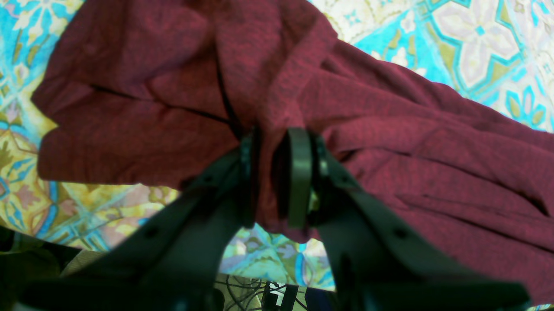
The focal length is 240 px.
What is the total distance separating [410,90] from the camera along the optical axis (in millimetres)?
169

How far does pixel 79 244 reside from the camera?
0.152 meters

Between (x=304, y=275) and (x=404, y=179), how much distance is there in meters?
0.097

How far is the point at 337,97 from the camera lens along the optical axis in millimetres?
150

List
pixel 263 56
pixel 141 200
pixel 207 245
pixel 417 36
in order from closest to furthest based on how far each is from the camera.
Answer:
pixel 207 245 < pixel 263 56 < pixel 141 200 < pixel 417 36

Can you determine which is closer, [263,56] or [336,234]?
[336,234]

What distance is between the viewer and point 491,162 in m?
0.162

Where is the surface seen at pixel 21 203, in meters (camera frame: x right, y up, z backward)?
(-0.164, -0.029, -0.146)

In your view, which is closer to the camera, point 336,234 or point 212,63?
point 336,234

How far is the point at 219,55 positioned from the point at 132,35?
46 mm

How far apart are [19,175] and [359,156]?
21.5 centimetres

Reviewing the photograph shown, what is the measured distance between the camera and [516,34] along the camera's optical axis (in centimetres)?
19.0

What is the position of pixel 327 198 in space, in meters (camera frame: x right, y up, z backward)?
(0.018, -0.015, -0.088)

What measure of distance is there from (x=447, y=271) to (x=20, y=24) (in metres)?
0.249

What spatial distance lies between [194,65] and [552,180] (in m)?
0.259

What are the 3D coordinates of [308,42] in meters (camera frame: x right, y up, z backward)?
(0.015, 0.063, -0.127)

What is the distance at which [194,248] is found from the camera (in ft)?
0.224

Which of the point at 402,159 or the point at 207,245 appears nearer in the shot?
the point at 207,245

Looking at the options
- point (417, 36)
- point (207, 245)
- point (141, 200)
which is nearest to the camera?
point (207, 245)

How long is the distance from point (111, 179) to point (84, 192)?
0.026m

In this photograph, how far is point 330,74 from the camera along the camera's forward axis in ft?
0.500

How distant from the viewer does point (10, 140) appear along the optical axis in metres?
0.146

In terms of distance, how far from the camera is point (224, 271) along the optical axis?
0.540 feet
